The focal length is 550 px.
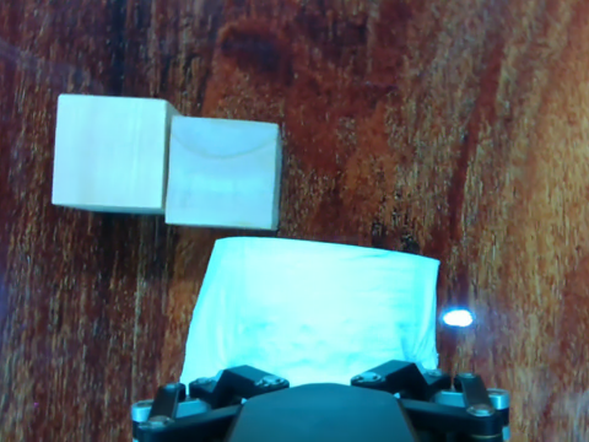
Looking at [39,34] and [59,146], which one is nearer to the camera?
[59,146]

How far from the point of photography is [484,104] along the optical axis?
363 mm

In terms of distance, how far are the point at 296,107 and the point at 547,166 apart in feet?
0.560

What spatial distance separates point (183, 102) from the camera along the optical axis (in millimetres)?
369

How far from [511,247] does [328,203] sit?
0.406 feet

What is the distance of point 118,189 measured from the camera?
308mm

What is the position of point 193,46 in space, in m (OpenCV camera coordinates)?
(-0.066, -0.115, 0.371)

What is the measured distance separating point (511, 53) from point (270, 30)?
0.525ft

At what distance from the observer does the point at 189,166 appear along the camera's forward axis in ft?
1.003

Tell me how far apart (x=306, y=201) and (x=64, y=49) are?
7.33 inches

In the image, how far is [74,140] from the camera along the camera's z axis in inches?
12.22

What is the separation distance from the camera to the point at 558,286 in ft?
1.167

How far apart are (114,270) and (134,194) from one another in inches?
3.14

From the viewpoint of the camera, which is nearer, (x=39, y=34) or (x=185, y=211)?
(x=185, y=211)

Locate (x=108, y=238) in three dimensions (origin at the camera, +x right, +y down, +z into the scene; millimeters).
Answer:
(-120, 12, 366)

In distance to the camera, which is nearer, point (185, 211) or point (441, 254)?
point (185, 211)

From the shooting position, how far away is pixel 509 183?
1.181 feet

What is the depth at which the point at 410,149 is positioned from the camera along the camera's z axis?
0.363m

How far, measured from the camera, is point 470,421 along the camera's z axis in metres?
0.129

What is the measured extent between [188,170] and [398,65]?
0.521 ft

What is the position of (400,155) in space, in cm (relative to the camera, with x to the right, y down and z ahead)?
(7.0, -4.3, 36.3)
